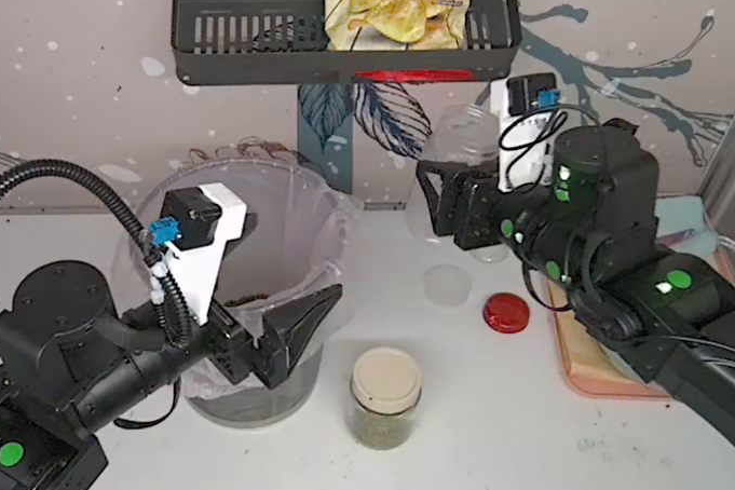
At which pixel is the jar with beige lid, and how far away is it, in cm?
(386, 381), 90.8 cm
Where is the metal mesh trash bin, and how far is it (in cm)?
(277, 406), 96.5 cm
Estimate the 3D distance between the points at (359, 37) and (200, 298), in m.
0.492
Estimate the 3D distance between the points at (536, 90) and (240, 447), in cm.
56.8
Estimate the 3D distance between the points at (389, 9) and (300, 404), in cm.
48.9
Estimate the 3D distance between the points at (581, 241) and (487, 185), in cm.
10.1
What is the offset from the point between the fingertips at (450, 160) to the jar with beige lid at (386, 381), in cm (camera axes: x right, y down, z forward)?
-4.1, 23.2, 16.4
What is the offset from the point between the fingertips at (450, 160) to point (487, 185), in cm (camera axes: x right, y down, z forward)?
1.0, 3.5, -10.1
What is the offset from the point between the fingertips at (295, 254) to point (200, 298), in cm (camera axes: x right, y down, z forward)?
-6.5, 3.2, -8.0
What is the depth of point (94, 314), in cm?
45.7
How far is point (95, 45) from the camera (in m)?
1.082
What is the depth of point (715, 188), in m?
1.234
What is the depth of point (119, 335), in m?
0.456
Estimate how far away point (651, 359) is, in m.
0.530
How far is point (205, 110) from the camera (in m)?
1.161
